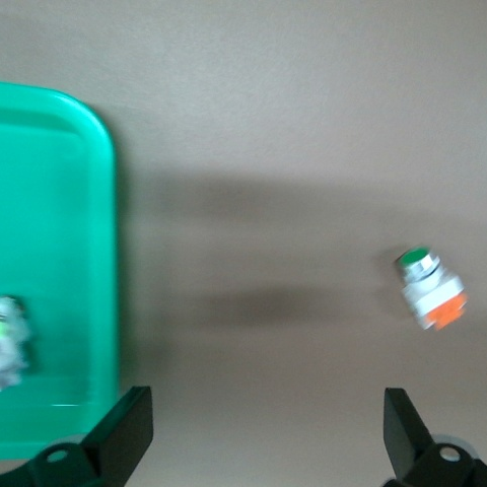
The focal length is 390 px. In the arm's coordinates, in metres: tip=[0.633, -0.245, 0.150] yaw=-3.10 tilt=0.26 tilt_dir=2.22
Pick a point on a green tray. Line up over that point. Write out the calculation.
Green tray: pixel (40, 151)
Going straight down, the gripper lands at: (250, 269)
Error right in the picture ≈ -0.137 m
Error up in the picture ≈ 0.096 m
Picture right, in the arm's axes = (cos(yaw), sin(yaw)) = (cos(-3.10), sin(-3.10)) = (-0.999, -0.042)
Picture up, in the arm's axes = (-sin(yaw), cos(yaw)) = (0.042, -0.999)
Move = error right * picture right + error up * picture up = -0.137 * (-0.999, -0.042) + 0.096 * (0.042, -0.999) = (0.141, -0.090) m
Target = tip + move = (0.633, -0.245) + (0.141, -0.090) = (0.774, -0.335) m
Length of the move = sqrt(0.141^2 + (-0.090)^2) = 0.167 m
Lined up to begin with (within 0.02 m)? 0.167 >= 0.02, so no
